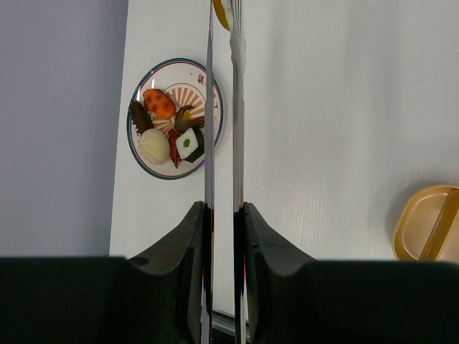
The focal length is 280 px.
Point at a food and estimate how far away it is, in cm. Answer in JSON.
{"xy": [153, 148], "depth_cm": 43.7}
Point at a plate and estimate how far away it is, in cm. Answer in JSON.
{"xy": [181, 78], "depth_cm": 46.8}
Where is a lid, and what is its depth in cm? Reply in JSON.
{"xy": [426, 236], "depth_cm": 31.1}
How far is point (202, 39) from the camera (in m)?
0.460
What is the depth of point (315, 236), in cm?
37.2
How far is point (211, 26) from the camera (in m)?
0.444
